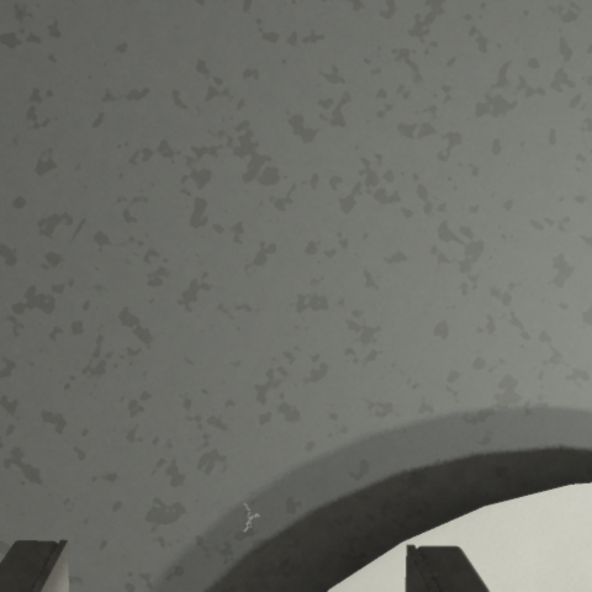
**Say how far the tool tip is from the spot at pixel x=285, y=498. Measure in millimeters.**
81

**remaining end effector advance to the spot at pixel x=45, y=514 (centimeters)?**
7.6

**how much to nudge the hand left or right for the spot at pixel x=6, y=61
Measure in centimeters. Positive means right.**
-6.0

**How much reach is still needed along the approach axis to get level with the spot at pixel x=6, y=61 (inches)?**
2.8

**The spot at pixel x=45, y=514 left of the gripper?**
yep

